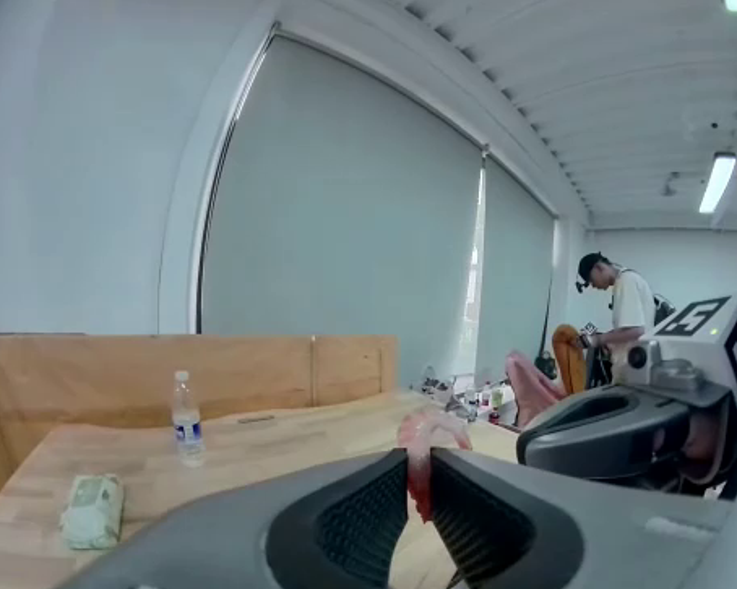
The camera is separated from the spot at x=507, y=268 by 2.16 m.
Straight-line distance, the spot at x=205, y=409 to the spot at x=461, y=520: 0.95 m.
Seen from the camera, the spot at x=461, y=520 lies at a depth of 0.06 m.
